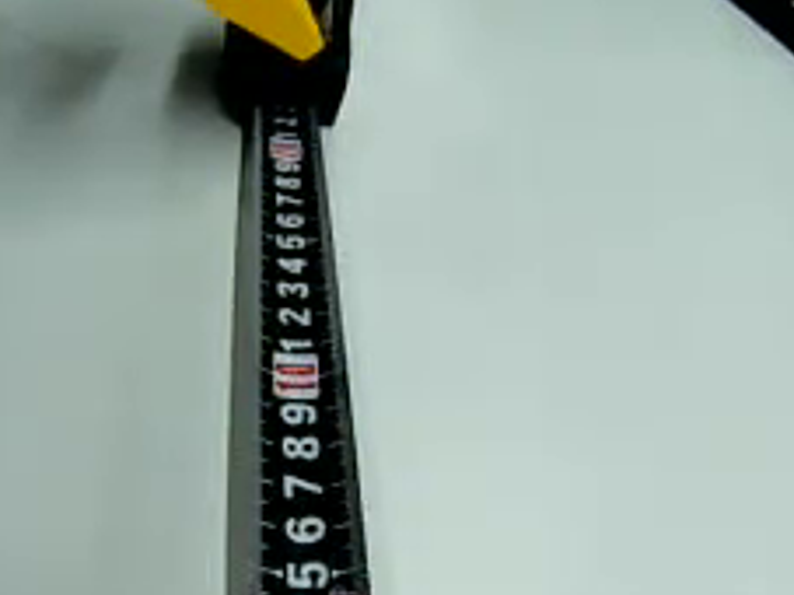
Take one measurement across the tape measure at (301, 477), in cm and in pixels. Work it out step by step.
Real size ~ 2.1 cm
Edge pixels: (249, 480), (354, 475)
Size in the image = sqrt((354 - 249)**2 + (480 - 475)**2) = 105 px
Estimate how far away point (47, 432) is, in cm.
16.3
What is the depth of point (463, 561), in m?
0.153
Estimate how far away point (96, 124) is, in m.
0.245
